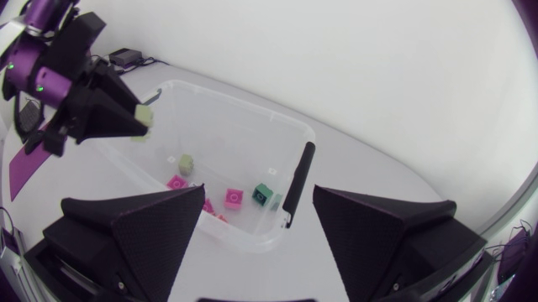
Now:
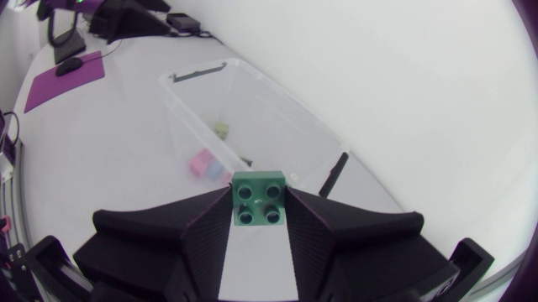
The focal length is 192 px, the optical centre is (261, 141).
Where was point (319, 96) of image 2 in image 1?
[276, 83]
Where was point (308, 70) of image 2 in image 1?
[255, 60]
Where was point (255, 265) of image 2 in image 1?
[261, 278]
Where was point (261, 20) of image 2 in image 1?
[195, 28]
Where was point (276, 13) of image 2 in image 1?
[207, 16]
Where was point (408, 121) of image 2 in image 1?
[375, 76]
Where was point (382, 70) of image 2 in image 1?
[330, 35]
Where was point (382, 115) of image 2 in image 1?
[345, 79]
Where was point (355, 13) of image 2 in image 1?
out of view
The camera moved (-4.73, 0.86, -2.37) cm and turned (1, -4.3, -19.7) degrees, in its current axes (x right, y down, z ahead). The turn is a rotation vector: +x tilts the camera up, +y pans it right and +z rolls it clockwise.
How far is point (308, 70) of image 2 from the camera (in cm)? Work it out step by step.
Same point in image 1: (255, 60)
Lens distortion: too large to triangulate
Estimated depth ≈ 60.9 cm
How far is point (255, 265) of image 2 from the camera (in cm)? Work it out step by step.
Same point in image 1: (261, 278)
Lens distortion: too large to triangulate
Estimated depth ≈ 27.9 cm
